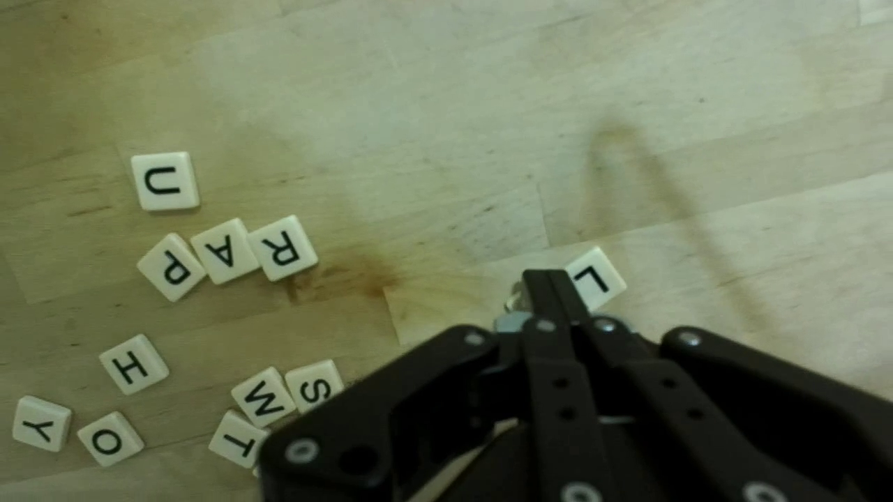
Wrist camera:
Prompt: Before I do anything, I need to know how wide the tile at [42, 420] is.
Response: 0.8 in.

